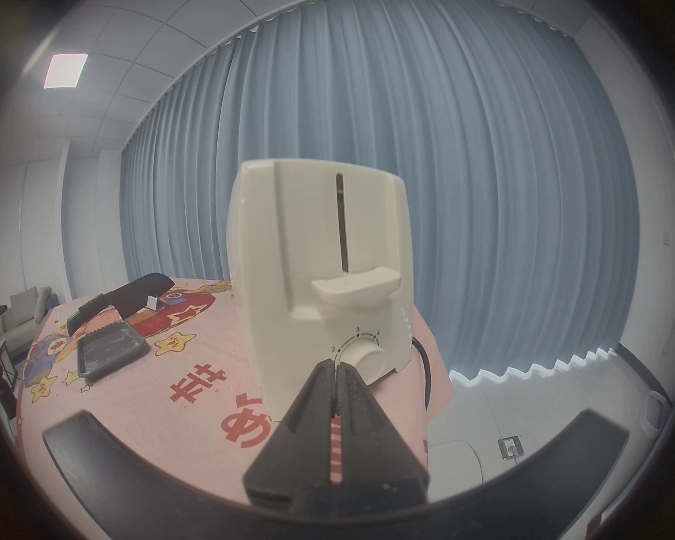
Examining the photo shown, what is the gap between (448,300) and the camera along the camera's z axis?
0.831 meters

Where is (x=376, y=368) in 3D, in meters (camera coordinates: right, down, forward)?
(0.025, 0.063, 0.106)

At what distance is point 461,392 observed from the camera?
2.613 ft

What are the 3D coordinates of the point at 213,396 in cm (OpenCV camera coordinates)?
(-10.2, 10.4, 11.3)

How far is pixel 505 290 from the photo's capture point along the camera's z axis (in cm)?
69.5

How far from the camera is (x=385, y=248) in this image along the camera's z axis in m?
0.120

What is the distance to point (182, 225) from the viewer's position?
46.91 inches

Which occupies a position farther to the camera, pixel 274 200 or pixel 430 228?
pixel 430 228

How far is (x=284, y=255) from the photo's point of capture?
0.088 meters

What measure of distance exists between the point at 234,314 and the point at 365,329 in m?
0.253

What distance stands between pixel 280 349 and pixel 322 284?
0.043 meters

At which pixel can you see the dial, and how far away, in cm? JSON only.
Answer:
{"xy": [365, 360], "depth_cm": 10.0}

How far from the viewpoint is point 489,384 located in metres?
0.783

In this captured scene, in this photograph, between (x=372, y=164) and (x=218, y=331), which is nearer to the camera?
(x=218, y=331)

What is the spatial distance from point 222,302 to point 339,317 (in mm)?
333

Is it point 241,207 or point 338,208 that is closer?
point 241,207

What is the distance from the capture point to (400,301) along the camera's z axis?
12.8 cm

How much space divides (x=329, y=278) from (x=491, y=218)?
955mm

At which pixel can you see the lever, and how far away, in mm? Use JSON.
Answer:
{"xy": [354, 284], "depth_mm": 89}
